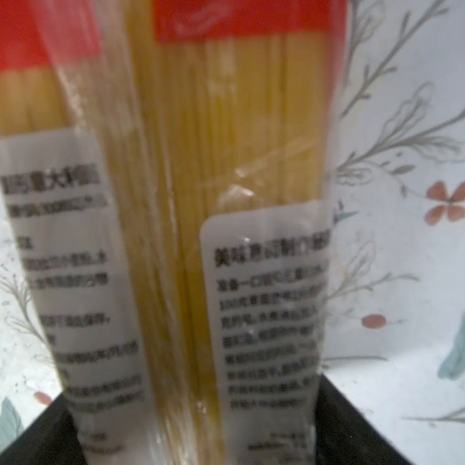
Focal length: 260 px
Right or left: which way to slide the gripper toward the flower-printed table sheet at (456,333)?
For the flower-printed table sheet at (456,333), it's right.
